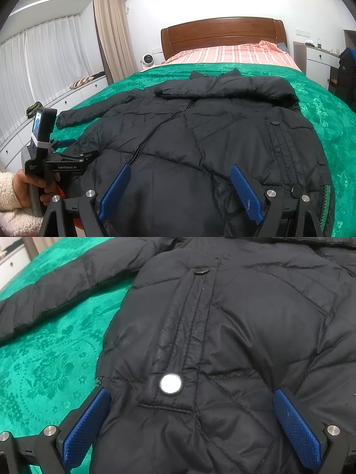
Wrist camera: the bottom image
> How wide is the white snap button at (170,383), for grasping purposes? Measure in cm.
~1.3 centimetres
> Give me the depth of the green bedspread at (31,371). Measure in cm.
~15.4 centimetres
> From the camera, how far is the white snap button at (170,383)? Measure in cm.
~10.7 centimetres
